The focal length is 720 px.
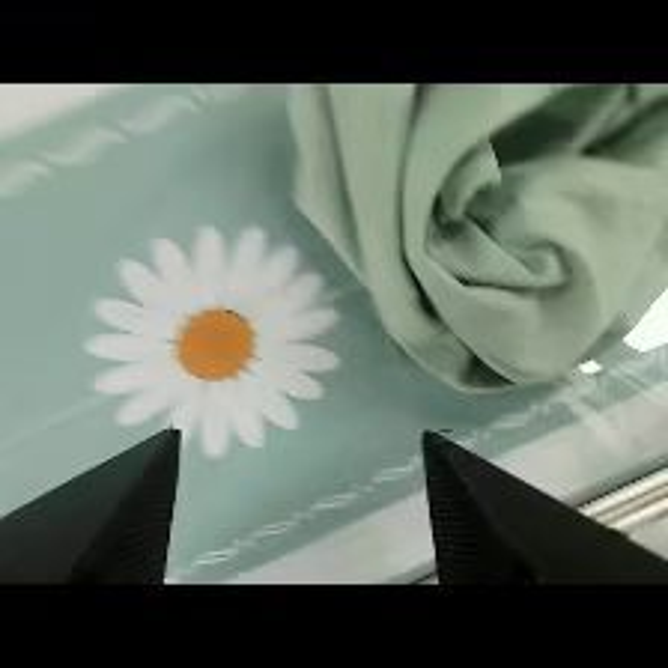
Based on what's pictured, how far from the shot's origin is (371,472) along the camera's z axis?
38.6cm

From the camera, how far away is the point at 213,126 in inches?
12.83

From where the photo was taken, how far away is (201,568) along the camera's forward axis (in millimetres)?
386

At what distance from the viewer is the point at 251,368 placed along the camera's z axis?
0.357 meters

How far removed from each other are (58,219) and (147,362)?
7.8 cm

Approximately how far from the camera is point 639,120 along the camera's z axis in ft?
1.128

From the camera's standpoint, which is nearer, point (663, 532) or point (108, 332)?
point (108, 332)

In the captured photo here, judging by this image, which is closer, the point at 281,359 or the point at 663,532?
the point at 281,359

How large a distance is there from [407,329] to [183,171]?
0.133 meters

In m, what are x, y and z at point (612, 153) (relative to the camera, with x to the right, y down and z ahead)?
(0.146, -0.093, 0.348)

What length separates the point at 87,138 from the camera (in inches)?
12.54

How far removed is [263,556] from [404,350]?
5.34 inches

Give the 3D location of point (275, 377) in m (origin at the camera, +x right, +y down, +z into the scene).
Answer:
(-0.018, 0.016, 0.361)

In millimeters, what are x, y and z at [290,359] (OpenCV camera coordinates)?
(-10, 7, 359)

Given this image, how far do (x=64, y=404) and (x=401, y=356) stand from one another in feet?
0.555

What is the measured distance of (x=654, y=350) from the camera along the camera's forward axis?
395mm

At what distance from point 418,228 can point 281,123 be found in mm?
80

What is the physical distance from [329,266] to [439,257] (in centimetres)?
5.4

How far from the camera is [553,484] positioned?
16.13 inches

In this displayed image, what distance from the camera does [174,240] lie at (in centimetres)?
33.5

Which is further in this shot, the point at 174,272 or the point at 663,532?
the point at 663,532
